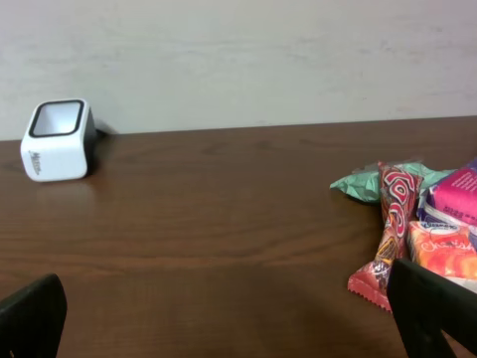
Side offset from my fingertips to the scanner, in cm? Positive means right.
-21.8
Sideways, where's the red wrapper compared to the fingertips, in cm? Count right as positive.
16.0
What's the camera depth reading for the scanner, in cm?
43.3
